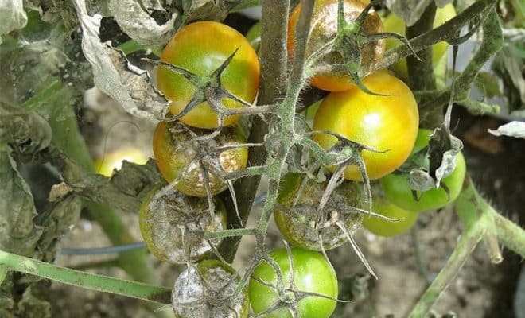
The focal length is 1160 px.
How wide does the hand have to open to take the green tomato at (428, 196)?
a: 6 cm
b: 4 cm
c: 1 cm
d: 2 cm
b
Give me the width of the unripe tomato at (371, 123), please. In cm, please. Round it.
4 cm.
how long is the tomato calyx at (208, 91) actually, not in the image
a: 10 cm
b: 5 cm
b
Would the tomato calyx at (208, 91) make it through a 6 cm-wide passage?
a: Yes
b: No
a
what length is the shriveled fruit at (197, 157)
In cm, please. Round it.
4 cm.
